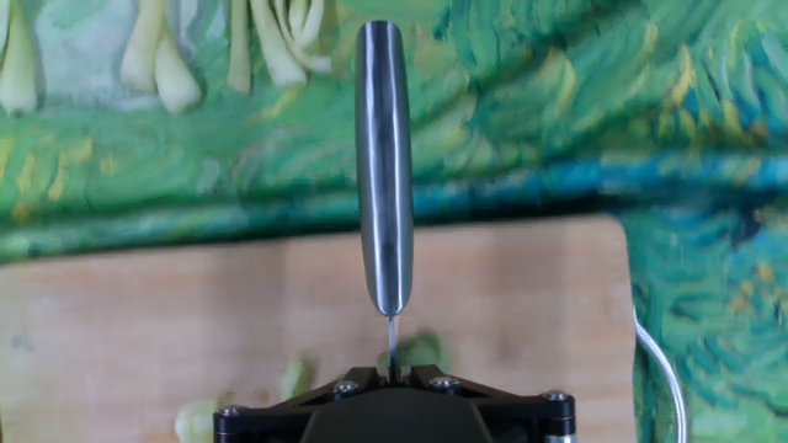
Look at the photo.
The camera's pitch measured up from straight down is 2°.
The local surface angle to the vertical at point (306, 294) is 88°.
